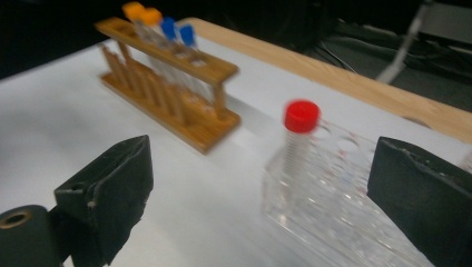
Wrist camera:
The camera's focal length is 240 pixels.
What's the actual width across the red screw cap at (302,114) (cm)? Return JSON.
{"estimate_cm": 1.9}
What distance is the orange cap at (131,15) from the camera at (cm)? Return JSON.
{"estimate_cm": 28.1}
